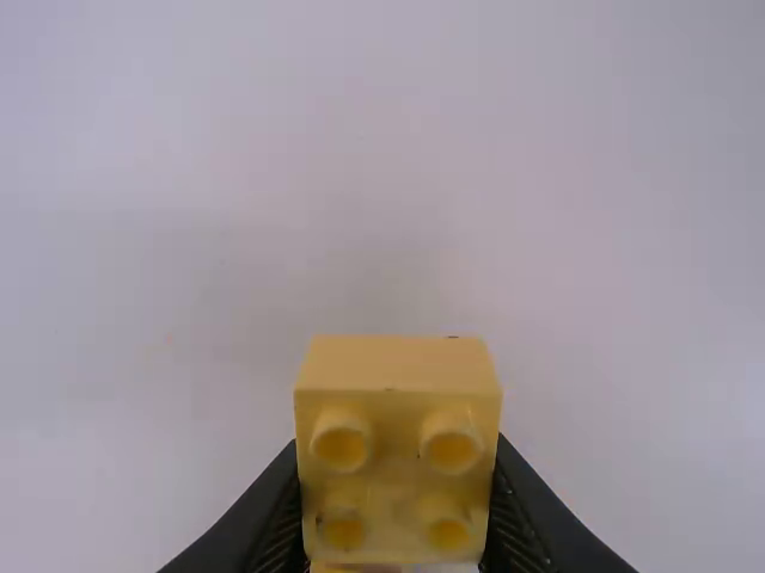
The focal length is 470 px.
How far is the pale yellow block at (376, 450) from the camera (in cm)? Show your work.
Physical size ≈ 3.3 cm
Edge pixels: (298, 450), (495, 450)
Size in pixels = 495 − 298 = 197 px
Depth = focal length × physical size / size in pixels = 470 × 3.3 / 197 = 7.9 cm
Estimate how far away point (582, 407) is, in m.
0.154
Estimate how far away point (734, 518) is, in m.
0.155
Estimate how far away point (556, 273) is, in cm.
15.2
